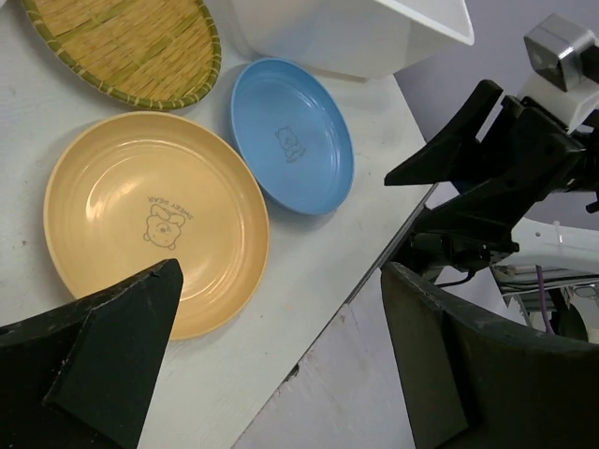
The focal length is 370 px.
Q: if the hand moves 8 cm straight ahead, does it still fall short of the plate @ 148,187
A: yes
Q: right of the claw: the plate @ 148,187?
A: no
